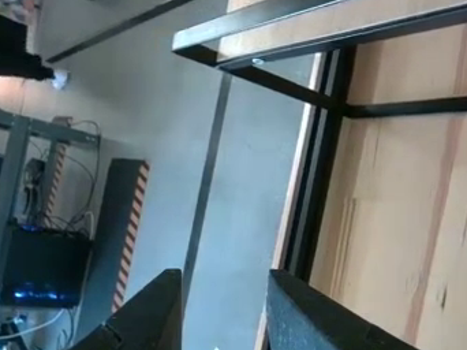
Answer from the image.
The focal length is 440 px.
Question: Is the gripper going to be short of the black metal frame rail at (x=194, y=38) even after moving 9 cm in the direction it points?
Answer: yep

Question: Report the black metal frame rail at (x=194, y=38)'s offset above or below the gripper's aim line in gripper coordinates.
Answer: up: 6.2 cm

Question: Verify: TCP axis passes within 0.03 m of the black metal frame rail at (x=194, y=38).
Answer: nope

